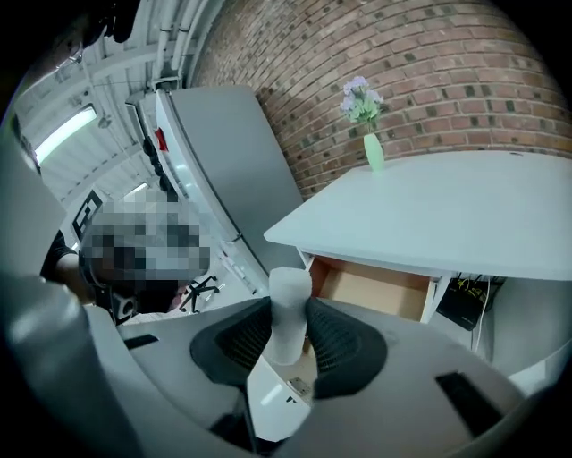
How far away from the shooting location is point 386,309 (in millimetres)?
270

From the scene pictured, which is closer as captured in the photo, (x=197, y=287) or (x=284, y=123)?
(x=284, y=123)

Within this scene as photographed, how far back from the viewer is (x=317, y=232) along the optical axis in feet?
0.831

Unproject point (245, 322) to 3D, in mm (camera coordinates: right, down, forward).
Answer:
(-27, 59, 73)

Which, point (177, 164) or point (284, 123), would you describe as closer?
point (177, 164)

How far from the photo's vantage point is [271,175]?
0.796 meters

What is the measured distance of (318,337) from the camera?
83mm

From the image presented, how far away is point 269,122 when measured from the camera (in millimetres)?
829

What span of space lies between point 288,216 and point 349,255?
9.41 inches

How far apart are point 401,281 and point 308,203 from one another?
0.338 m

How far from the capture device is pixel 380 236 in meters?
0.171

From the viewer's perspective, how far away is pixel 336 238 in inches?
8.43

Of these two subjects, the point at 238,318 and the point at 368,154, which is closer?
the point at 238,318

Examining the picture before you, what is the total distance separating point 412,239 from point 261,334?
0.659ft

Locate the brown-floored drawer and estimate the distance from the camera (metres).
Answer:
[376,290], 0.316 metres

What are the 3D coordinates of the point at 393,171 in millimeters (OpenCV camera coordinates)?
(367, -200, 374)

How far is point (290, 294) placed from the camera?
10.0 centimetres

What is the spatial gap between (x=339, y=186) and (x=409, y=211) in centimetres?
30.3
